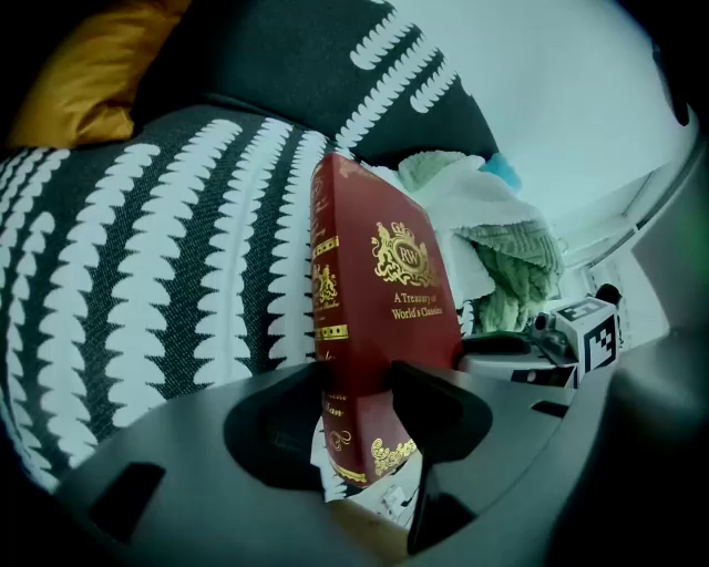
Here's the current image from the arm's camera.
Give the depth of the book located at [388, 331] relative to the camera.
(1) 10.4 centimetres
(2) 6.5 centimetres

1

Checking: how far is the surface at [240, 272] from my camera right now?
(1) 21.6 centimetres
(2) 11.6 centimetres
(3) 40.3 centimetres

2

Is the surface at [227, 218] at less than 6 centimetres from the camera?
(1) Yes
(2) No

2

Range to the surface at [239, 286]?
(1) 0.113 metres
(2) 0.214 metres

1

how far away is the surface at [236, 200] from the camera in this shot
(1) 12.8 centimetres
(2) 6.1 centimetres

1

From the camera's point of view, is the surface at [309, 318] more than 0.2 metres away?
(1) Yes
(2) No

2

